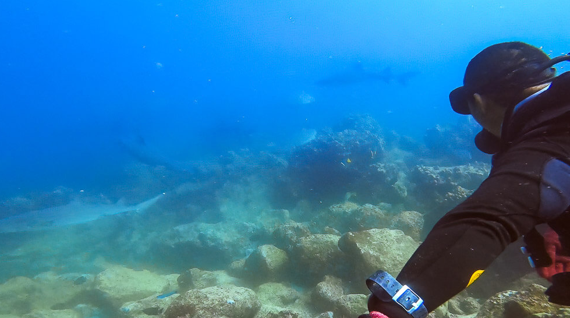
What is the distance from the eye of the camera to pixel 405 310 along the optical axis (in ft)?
3.80

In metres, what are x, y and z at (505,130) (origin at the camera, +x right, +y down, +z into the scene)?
(1.25, -0.15, 1.67)

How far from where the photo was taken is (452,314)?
171 inches

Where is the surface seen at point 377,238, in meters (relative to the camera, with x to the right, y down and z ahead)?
(2.15, 1.85, 6.81)

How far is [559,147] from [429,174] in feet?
35.8

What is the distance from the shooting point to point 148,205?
17.6 metres

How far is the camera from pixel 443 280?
117 centimetres

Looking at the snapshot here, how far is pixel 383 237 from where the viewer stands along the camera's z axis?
269 inches

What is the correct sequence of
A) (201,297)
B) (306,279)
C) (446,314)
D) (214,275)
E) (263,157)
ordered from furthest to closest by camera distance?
1. (263,157)
2. (214,275)
3. (306,279)
4. (201,297)
5. (446,314)

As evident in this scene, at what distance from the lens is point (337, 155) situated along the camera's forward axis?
590 inches

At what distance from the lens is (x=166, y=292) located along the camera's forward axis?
9381 mm

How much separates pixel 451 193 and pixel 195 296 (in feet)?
25.9

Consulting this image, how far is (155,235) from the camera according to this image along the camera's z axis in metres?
13.8

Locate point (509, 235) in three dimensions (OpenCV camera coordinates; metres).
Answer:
(0.93, 0.32, 1.19)

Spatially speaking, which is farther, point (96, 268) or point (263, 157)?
point (263, 157)

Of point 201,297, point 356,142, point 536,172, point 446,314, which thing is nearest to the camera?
point 536,172

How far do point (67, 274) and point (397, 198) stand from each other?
13276mm

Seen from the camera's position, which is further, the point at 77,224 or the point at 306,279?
the point at 77,224

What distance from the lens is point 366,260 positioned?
6391mm

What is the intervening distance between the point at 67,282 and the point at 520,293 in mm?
13008

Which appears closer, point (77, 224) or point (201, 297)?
point (201, 297)

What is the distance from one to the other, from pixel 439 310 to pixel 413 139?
2584cm

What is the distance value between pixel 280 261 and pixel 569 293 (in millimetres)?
6939
